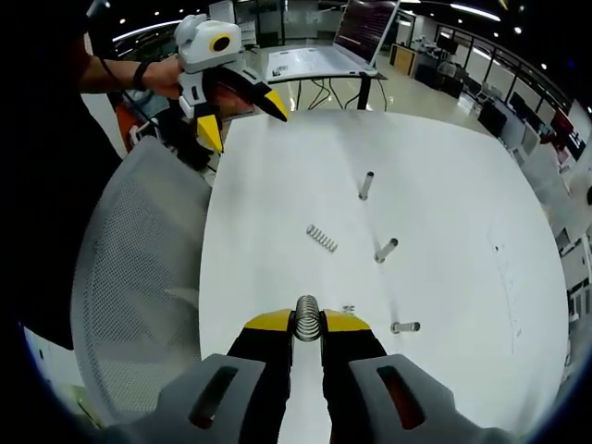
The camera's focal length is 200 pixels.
* **distance from camera to the spot at [374, 266]:** 0.267 m
* **distance from camera to the spot at [391, 102]:** 2.168 m
* **distance from camera to the spot at [420, 83]:** 2.976 m
* **distance from camera to the spot at [329, 142]:** 0.407 m
* **distance from camera to the spot at [391, 268]:** 0.264 m
* **distance from camera to the spot at [440, 171]:** 0.373 m
* **the spot at [409, 75] range from camera:** 3.022 m
